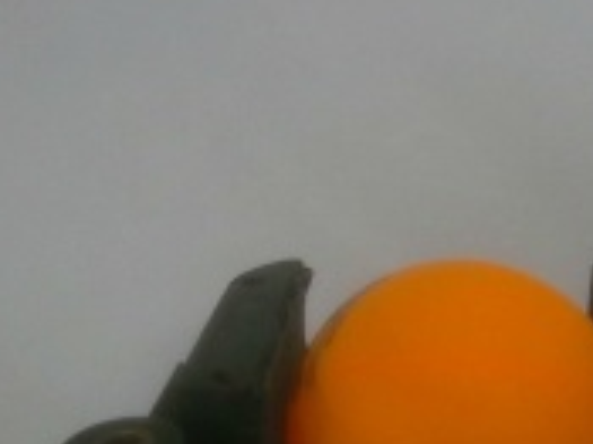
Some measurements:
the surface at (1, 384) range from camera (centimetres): 14.0
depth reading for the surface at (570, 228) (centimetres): 14.9
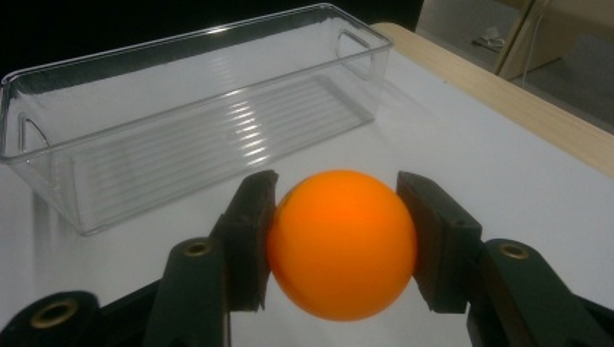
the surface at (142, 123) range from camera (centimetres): 17.6
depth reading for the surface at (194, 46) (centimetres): 25.7
